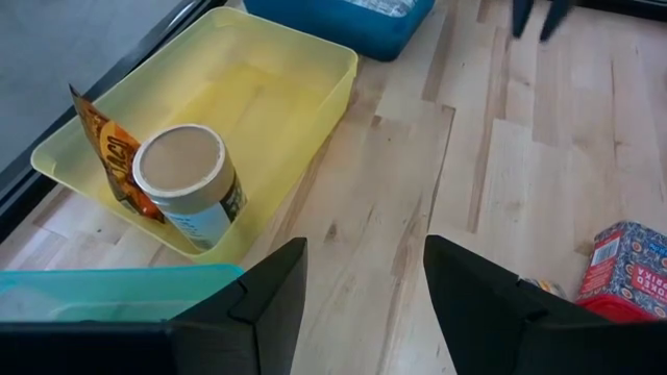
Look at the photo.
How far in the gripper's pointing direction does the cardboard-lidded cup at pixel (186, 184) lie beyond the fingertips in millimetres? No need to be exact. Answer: 100 millimetres
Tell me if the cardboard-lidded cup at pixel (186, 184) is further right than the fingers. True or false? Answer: false
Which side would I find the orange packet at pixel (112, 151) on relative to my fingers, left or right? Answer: left
